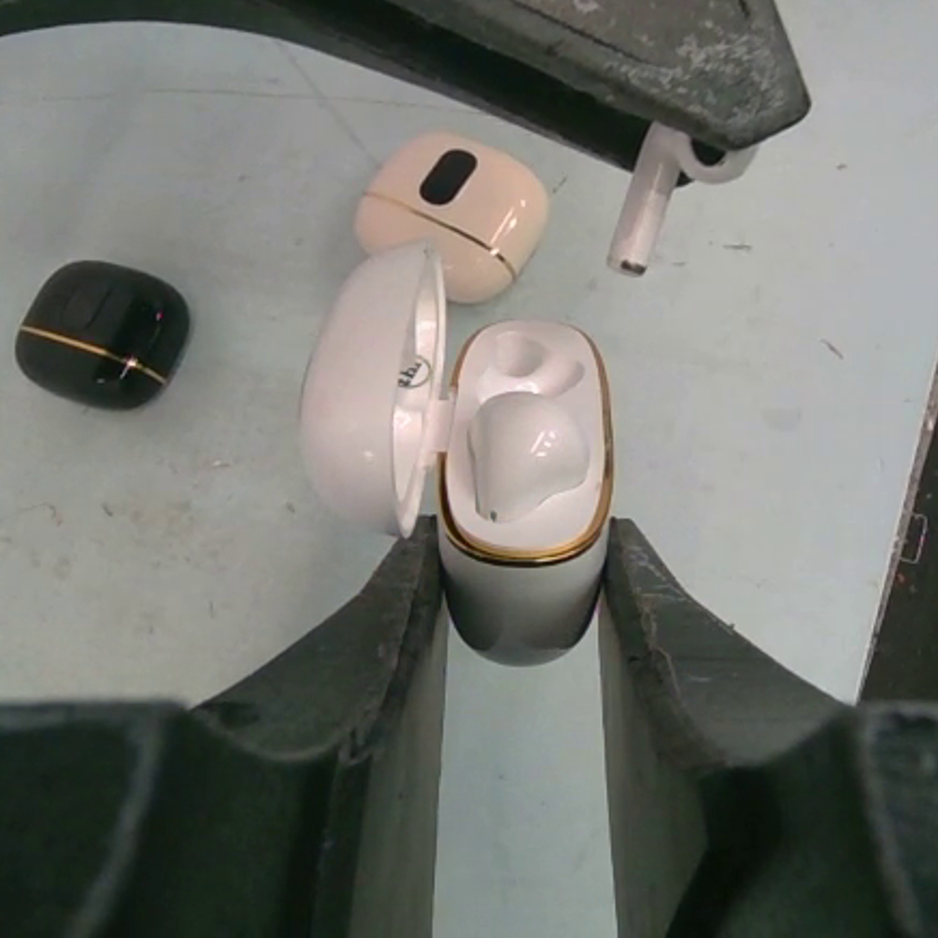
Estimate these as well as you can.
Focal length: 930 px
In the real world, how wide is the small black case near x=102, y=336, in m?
around 0.050 m
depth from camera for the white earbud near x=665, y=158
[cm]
around 13.4 cm
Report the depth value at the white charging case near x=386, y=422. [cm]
around 10.5 cm
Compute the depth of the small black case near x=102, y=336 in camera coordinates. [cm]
around 27.4 cm
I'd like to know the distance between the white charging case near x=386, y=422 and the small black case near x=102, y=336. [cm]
around 20.5 cm
